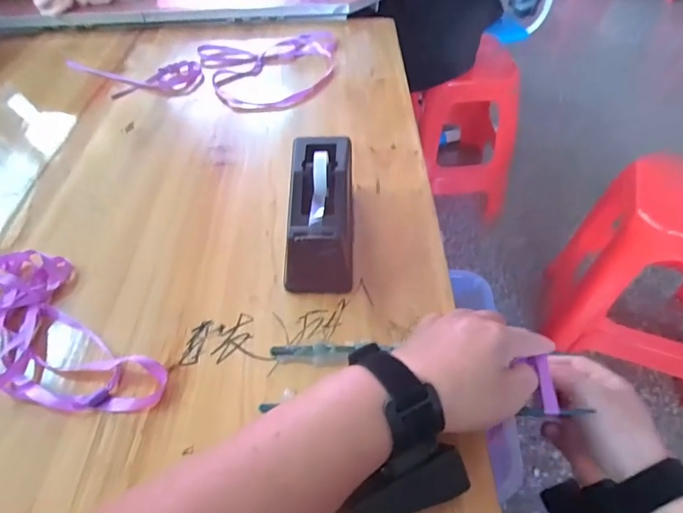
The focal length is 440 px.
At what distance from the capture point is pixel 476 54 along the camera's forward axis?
4.080 ft

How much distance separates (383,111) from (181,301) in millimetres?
370

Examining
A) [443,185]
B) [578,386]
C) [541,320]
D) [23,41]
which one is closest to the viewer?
[578,386]

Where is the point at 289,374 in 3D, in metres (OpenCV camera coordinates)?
(-0.040, 0.091, 0.338)

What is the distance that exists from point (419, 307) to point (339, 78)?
0.435 m

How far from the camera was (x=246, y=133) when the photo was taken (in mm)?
563

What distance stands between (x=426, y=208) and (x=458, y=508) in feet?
0.912

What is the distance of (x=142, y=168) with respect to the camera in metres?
0.527

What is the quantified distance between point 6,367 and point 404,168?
422 millimetres

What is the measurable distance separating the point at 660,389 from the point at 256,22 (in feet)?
3.922

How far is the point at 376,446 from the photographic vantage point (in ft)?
0.803

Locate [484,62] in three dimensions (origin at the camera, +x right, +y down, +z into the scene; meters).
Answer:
(0.410, -0.556, 1.252)

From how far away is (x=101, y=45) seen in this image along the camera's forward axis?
769 millimetres

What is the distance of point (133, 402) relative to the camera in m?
0.327

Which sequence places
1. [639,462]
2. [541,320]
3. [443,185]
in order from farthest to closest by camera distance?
1. [443,185]
2. [541,320]
3. [639,462]

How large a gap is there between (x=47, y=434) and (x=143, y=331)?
95 mm

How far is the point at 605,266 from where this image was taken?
927 millimetres

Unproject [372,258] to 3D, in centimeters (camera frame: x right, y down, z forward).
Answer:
(3.0, 0.2, 41.5)

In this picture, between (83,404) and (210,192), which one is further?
(210,192)

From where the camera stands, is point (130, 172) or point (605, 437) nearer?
point (605, 437)

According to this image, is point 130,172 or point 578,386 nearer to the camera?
point 578,386

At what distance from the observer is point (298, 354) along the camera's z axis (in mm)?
345

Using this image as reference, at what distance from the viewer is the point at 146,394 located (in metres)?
0.332
